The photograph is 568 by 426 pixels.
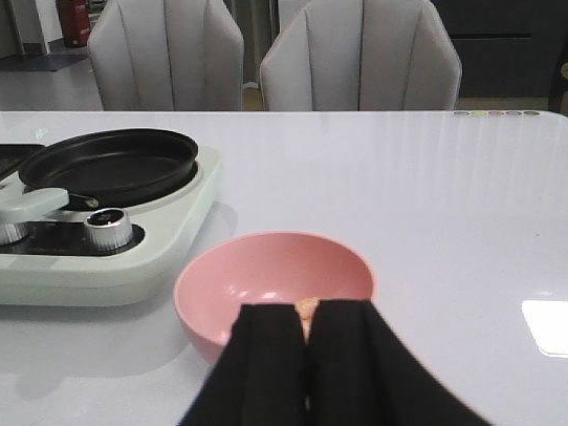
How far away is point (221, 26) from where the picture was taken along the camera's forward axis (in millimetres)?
1652

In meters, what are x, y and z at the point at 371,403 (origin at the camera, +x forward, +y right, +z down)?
(0.083, 0.014, 0.030)

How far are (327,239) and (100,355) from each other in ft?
0.597

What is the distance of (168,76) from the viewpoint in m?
1.768

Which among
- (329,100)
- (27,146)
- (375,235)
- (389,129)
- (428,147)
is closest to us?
(375,235)

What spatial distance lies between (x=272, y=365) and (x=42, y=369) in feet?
1.080

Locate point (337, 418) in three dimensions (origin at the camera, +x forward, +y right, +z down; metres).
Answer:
(0.080, 0.008, 0.031)

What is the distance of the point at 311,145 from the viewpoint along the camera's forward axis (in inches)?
29.34

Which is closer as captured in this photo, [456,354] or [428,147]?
[456,354]

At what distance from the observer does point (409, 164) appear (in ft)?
2.194

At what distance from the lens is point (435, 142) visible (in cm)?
73.6

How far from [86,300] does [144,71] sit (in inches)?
58.63

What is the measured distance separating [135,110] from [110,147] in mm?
1249

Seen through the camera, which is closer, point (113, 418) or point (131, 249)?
point (113, 418)

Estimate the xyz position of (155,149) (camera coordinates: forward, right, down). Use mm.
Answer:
(566, -140, -69)

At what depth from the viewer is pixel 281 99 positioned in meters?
1.266

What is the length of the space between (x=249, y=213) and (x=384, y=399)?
48.1 cm

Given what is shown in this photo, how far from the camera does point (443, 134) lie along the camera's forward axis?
30.14 inches

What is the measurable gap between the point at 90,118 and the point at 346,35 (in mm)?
690

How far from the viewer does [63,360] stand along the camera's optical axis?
0.371m

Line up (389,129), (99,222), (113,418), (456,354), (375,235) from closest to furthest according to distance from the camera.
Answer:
(113,418)
(456,354)
(99,222)
(375,235)
(389,129)

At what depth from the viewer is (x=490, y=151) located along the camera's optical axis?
695mm

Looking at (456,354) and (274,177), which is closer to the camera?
(456,354)
